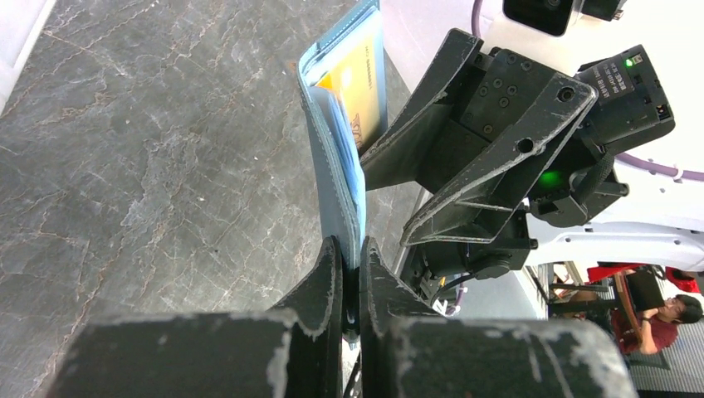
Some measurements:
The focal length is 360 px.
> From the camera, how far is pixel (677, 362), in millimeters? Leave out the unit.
3230
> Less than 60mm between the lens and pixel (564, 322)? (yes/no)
yes
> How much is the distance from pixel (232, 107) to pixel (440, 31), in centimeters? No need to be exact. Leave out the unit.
43
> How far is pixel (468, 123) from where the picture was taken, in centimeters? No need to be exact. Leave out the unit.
23
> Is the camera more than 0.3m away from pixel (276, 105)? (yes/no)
yes
